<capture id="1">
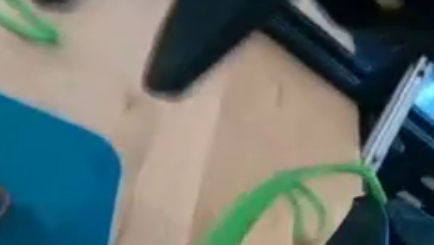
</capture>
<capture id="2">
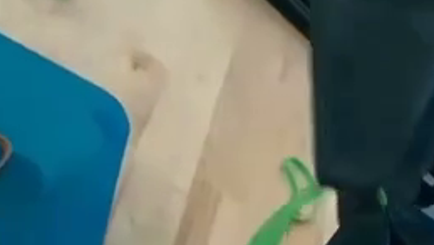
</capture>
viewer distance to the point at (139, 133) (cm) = 39.7
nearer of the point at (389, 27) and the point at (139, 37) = point at (389, 27)
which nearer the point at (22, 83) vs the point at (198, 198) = point at (22, 83)
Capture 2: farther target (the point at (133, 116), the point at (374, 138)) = point at (133, 116)
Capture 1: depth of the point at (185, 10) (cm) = 14.5
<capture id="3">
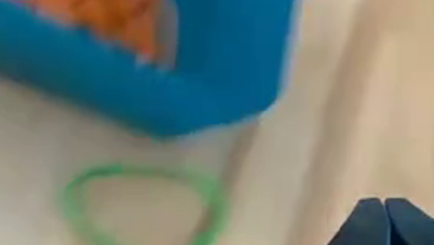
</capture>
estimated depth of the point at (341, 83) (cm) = 33.5
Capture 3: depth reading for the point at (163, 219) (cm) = 25.2
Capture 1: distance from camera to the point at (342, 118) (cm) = 63.0
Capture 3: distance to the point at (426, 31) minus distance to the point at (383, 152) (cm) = 6.4
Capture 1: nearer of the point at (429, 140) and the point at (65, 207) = point at (65, 207)
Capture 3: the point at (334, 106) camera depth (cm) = 32.6
